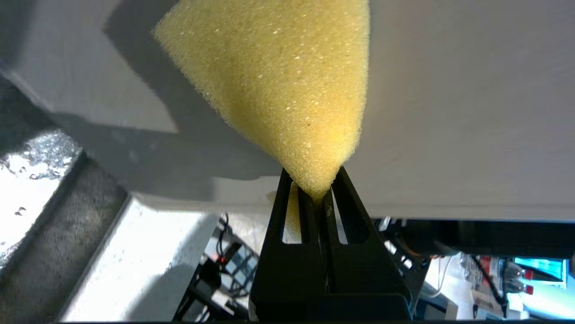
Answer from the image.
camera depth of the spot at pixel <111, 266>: 26.5 cm.
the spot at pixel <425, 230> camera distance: 43.2 cm.
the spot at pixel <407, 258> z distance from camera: 47.2 cm.
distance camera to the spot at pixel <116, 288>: 26.9 cm.
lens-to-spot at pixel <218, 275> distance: 86.8 cm.
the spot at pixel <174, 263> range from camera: 31.1 cm.
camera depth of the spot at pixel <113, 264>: 26.6 cm.
